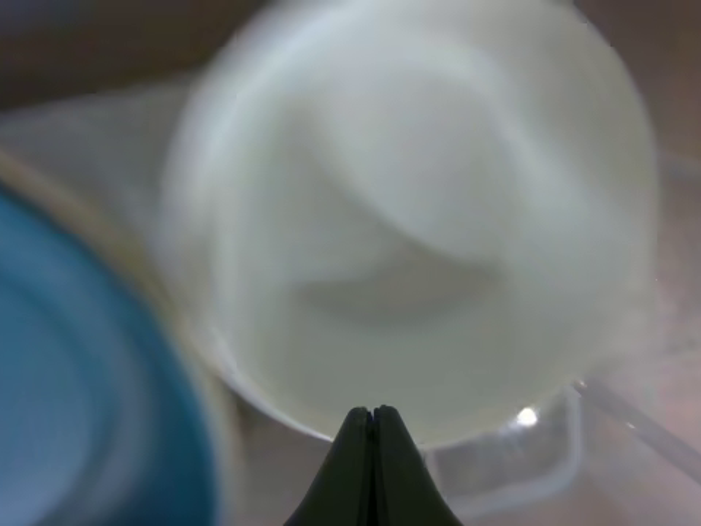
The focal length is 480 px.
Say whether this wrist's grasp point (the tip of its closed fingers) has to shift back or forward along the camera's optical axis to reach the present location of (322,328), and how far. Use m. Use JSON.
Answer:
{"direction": "forward", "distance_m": 0.071}

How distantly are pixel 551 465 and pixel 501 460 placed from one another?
29mm

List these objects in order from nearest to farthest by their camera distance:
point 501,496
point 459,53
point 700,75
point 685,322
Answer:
point 459,53, point 700,75, point 685,322, point 501,496

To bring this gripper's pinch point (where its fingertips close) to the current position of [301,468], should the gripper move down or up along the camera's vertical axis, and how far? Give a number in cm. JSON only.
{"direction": "down", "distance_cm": 5.8}

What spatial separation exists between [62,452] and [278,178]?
0.12 m

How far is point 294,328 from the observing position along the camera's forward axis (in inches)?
6.45

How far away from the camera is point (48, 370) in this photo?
0.16m

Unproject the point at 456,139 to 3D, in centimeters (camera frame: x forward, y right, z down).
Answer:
(15.6, 3.5, -4.1)

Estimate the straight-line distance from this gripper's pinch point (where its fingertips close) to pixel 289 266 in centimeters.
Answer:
7.8

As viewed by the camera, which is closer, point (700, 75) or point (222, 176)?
point (222, 176)

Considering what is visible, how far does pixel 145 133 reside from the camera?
158 millimetres

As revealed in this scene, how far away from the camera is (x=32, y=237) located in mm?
144

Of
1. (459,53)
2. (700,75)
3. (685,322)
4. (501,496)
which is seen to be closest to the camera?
(459,53)

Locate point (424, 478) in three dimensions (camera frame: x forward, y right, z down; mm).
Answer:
(64, 10, 30)

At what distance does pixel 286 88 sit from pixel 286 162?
0.02 meters

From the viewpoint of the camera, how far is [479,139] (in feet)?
0.51

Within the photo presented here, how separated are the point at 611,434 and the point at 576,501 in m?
0.04

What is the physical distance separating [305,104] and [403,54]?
3.4cm

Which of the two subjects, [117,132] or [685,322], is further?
[685,322]

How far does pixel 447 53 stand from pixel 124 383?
150 mm

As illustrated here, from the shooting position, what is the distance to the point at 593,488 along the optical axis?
0.24m

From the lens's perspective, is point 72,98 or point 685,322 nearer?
point 72,98

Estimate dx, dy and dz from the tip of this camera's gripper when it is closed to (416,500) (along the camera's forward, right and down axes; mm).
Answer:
(-36, 4, -4)

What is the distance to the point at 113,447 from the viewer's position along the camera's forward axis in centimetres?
16.7

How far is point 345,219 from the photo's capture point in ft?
0.53

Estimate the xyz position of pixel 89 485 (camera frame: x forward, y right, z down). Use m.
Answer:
(0.169, -0.090, 0.077)

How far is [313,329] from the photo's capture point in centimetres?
16.5
